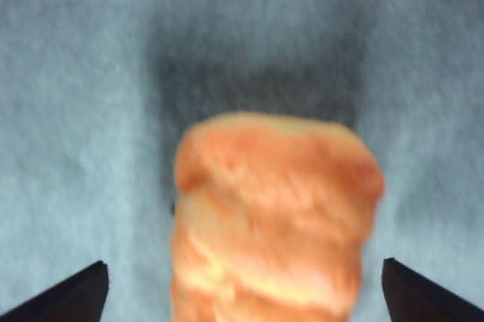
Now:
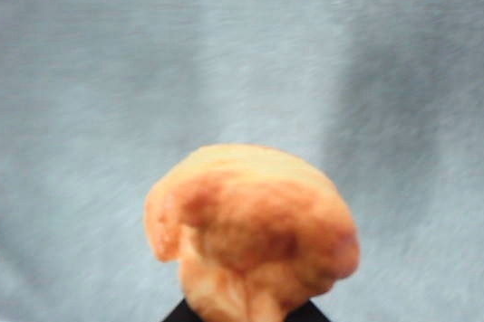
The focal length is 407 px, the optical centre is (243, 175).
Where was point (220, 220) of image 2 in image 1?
moved
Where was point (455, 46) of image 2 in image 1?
out of view
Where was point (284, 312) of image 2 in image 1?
on the gripper
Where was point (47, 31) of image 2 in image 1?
out of view
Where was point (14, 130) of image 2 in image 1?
out of view
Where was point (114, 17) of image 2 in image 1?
out of view
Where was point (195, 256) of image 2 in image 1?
moved
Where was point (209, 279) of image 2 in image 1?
moved
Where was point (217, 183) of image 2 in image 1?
moved
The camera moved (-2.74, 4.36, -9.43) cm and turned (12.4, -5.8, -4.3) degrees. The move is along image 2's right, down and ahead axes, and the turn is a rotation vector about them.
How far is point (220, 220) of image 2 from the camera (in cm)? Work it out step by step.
Match in image 1: it moved, so can't triangulate
Estimated depth: about 8.3 cm
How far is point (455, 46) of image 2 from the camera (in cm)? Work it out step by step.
Match in image 1: out of view, so can't triangulate
Estimated depth: about 20.7 cm
